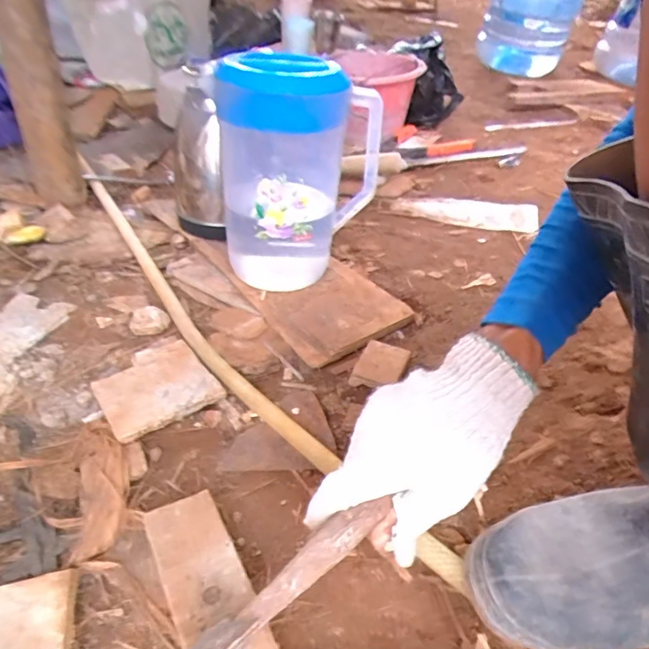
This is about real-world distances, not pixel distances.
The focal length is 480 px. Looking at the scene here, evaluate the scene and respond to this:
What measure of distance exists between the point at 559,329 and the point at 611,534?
0.154 metres

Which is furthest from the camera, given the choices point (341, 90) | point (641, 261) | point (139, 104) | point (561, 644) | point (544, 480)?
point (139, 104)

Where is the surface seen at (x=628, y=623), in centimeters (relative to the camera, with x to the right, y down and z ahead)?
(19.5, 19.2, 30.6)

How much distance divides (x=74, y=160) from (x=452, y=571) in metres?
0.866

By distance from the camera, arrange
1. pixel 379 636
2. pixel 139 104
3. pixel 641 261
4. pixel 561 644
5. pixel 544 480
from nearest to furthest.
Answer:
pixel 641 261
pixel 561 644
pixel 379 636
pixel 544 480
pixel 139 104

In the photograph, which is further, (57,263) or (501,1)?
(501,1)

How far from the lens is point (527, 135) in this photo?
3.508 feet

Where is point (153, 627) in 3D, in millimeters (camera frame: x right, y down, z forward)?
(-127, 226, 356)

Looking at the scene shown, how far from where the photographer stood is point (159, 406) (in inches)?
19.47

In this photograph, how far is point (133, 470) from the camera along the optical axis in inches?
17.71

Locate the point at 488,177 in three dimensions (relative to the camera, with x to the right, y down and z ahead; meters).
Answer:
(0.324, -0.291, 0.947)

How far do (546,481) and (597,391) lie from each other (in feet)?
0.458

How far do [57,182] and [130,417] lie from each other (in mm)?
574

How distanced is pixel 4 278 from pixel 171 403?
1.240ft

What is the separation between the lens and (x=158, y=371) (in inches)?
21.04

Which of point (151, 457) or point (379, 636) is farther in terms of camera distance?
point (151, 457)

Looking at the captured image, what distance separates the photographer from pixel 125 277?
2.295ft

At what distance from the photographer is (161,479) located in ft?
1.471

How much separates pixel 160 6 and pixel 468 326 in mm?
1105

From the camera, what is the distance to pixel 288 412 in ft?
1.657

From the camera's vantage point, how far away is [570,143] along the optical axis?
41.26 inches

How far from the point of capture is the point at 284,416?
1.605 feet

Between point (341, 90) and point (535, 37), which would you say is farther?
point (535, 37)
